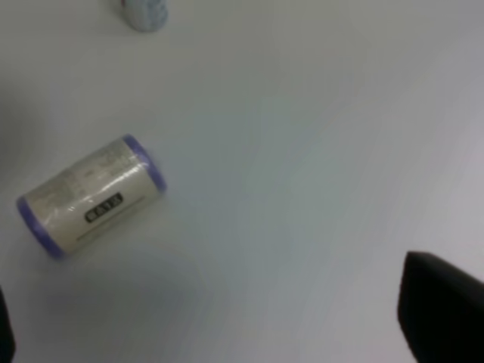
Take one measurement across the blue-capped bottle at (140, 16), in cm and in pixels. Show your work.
Real size: about 4.9 cm
Edges: (124, 16), (167, 16)
Size in the image = 167 - 124 = 43 px
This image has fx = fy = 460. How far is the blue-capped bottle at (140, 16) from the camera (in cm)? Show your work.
Depth = focal length * real size / size in the image = 460 * 4.9 / 43 = 52.4 cm
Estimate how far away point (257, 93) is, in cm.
48.4
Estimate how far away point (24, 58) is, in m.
0.531
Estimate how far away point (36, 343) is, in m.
0.382
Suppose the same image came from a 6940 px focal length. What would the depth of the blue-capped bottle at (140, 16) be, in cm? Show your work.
Depth = focal length * real size / size in the image = 6940 * 4.9 / 43 = 790.8 cm
